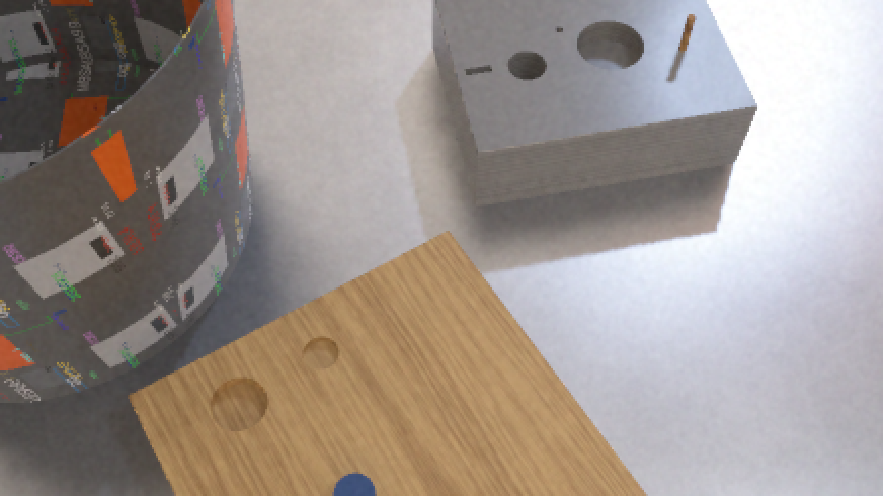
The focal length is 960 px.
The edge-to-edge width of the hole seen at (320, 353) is 0.017 meters.
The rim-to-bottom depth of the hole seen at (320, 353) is 0.004 meters.
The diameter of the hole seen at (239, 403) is 0.026 meters.
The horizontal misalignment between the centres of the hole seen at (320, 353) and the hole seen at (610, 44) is 0.221 meters.
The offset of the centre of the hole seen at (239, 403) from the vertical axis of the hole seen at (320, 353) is 0.042 meters.
